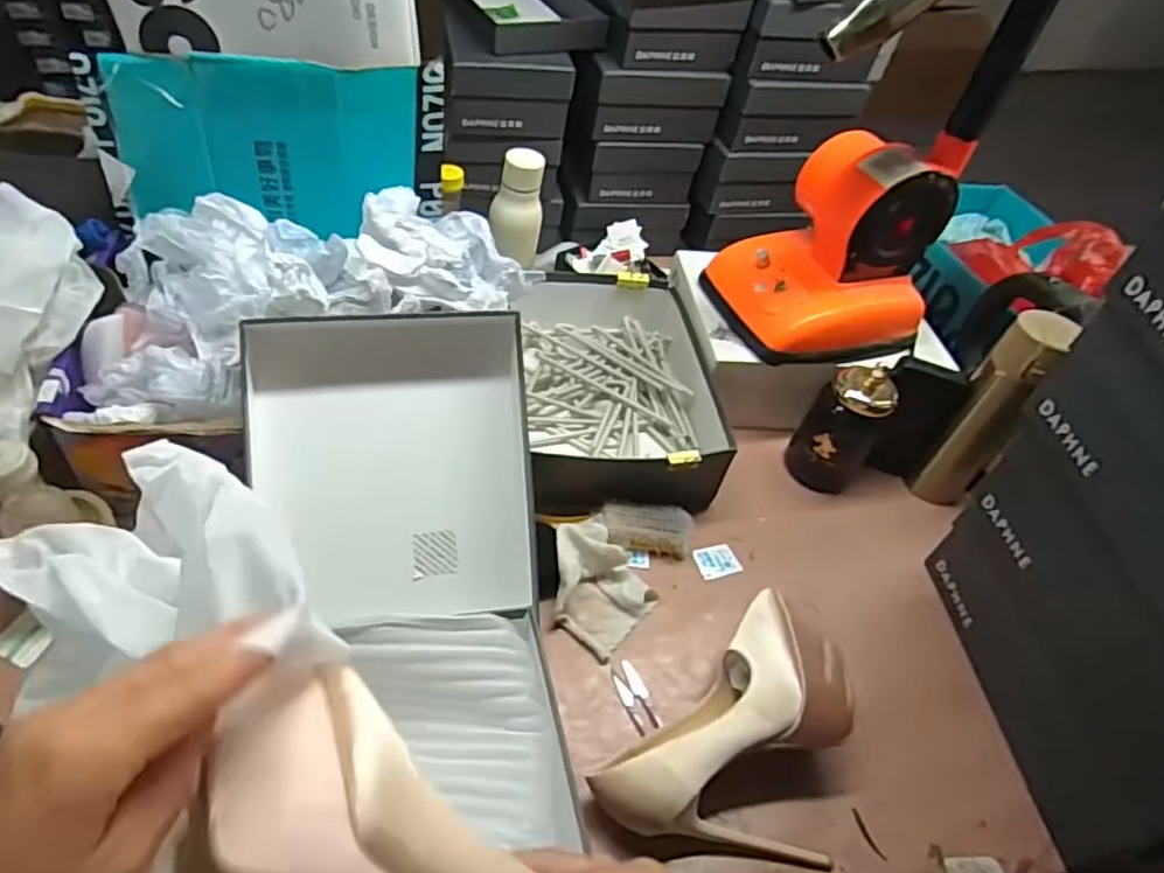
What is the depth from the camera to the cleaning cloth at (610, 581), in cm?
70.9
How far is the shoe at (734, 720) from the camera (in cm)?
58.4
